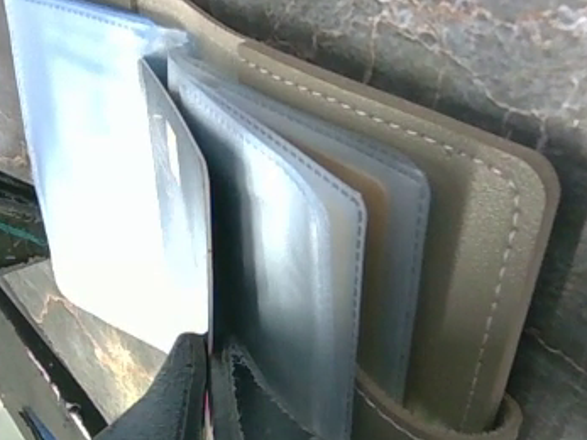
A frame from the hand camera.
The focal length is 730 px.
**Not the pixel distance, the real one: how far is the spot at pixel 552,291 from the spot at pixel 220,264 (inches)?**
About 2.7 in.

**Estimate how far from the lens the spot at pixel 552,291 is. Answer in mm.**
The spot at pixel 552,291 sits about 103 mm away.

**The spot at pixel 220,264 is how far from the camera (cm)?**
Roughly 15.0 cm from the viewpoint.

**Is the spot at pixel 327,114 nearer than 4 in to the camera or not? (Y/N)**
N.

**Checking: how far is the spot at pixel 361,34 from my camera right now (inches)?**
Estimated at 4.5 in.

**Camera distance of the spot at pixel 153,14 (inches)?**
Close to 6.1 in.

